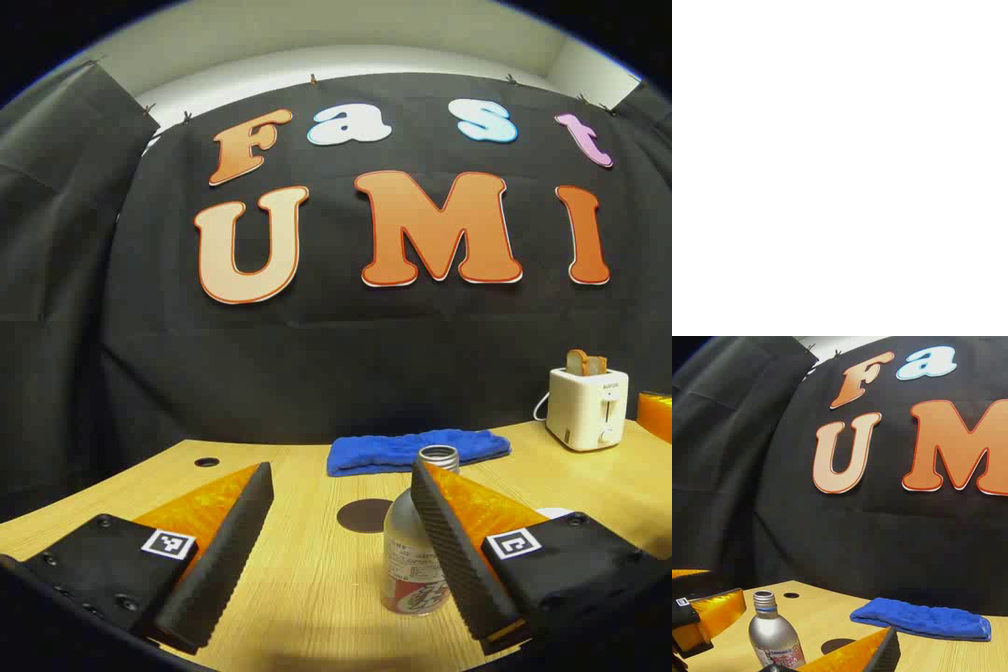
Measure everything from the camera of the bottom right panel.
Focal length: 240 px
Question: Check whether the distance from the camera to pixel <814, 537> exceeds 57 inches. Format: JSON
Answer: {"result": false}

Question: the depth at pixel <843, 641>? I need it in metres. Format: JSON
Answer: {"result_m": 0.443}

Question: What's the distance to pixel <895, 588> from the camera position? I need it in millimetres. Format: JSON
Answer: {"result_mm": 646}

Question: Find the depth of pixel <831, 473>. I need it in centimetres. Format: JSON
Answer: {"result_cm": 85.2}

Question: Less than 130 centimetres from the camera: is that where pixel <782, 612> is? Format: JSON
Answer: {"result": true}

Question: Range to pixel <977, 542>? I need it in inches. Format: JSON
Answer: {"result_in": 20.0}

